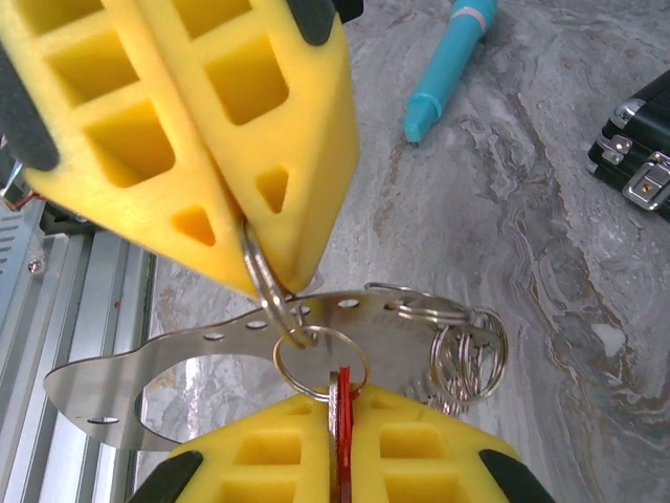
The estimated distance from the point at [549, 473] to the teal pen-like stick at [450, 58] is 343 millimeters.
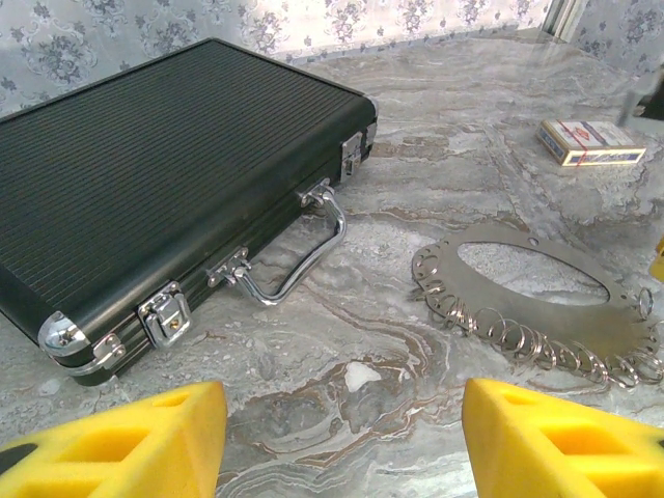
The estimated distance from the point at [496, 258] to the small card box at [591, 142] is 199 millimeters.
